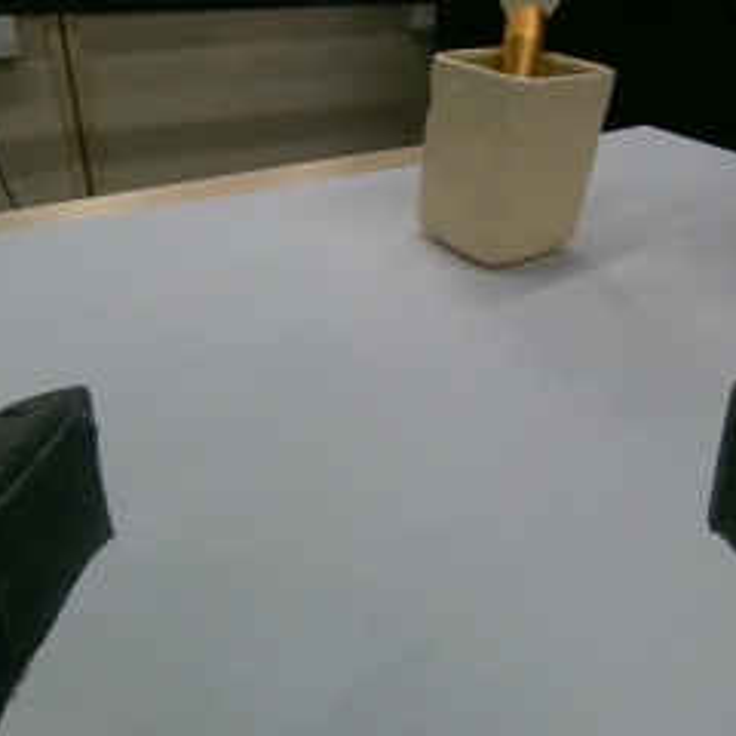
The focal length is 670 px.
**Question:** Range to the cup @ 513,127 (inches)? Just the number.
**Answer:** 13.6

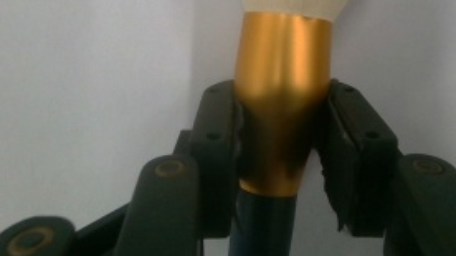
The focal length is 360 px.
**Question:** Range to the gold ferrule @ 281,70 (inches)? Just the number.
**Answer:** 3.0

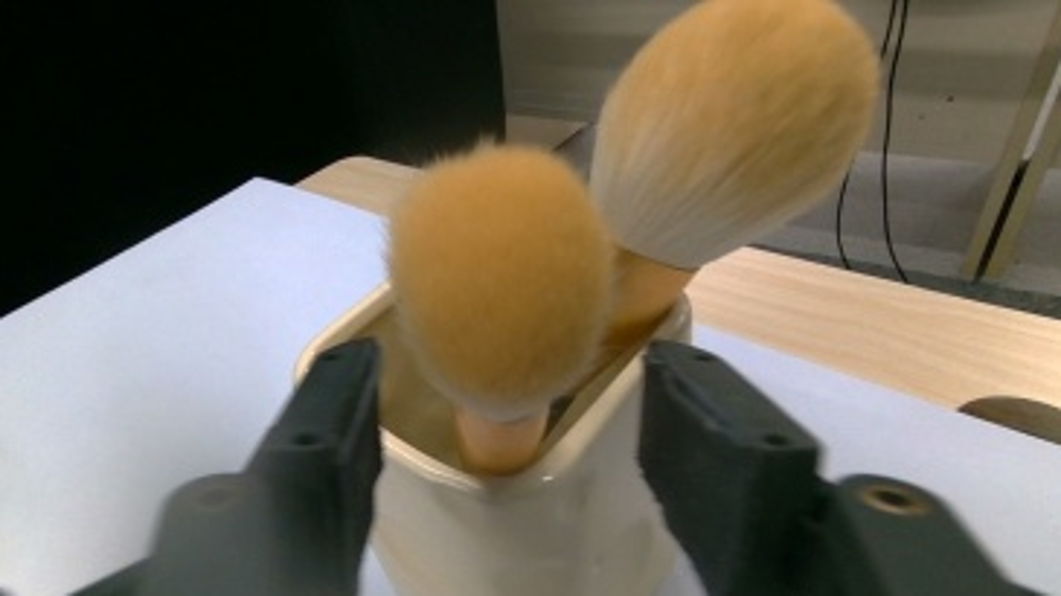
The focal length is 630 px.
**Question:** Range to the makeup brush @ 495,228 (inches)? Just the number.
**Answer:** 3.0

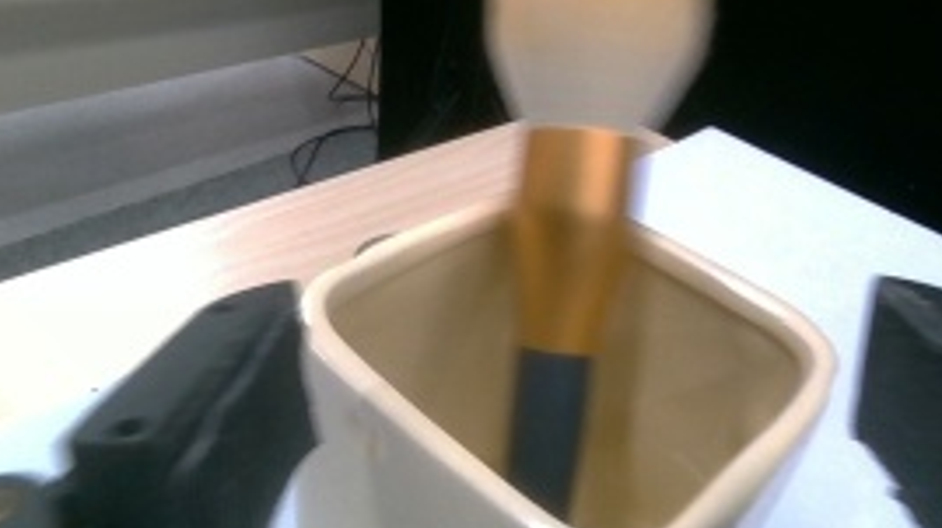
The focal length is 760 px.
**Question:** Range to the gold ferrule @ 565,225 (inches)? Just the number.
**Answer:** 5.9

